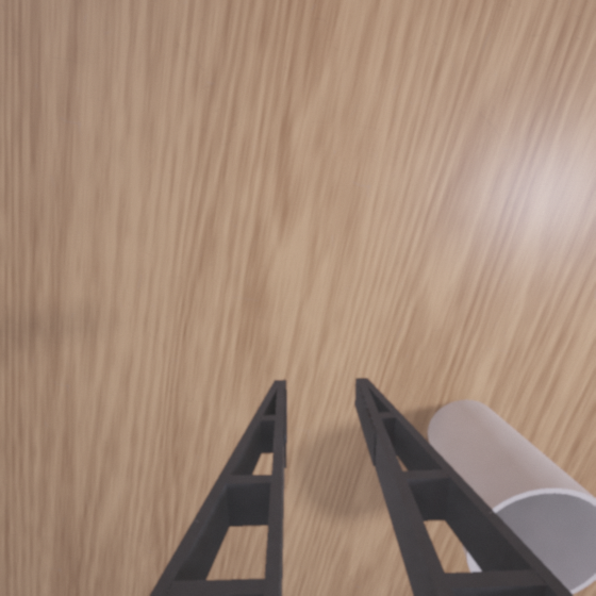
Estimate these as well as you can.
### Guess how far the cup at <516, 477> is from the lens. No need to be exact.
208mm

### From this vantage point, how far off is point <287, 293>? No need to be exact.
280mm

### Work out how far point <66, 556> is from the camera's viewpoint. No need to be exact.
352mm

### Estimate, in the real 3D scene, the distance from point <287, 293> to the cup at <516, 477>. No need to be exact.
179mm

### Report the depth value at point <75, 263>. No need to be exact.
276mm

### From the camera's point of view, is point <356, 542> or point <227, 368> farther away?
point <356, 542>

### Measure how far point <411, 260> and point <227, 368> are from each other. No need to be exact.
163mm

